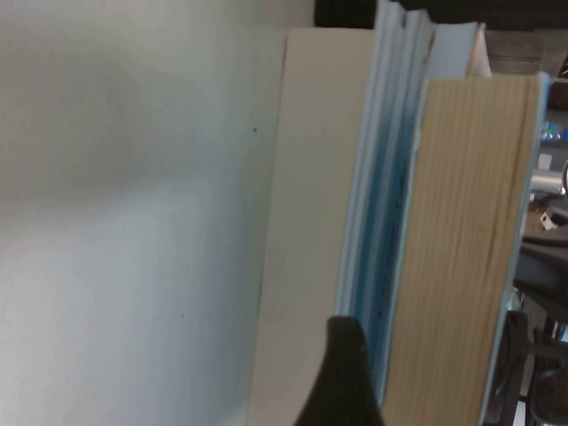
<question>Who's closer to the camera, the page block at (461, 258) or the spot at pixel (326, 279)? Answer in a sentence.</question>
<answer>Of the page block at (461, 258) and the spot at pixel (326, 279), the lower depth value goes to the page block at (461, 258).</answer>
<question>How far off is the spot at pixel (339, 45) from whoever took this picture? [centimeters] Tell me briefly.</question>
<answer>The depth of the spot at pixel (339, 45) is 19.3 cm.</answer>
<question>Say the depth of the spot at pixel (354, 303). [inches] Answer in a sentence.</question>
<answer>The spot at pixel (354, 303) has a depth from the camera of 7.7 in.</answer>
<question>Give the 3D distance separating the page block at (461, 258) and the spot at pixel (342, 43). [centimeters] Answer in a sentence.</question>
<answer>The estimated distance from the spot at pixel (342, 43) to the page block at (461, 258) is 9.7 cm.</answer>
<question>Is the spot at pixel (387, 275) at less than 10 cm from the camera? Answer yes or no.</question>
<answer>No.</answer>
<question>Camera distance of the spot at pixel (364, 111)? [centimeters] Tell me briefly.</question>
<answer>The depth of the spot at pixel (364, 111) is 18.8 cm.</answer>
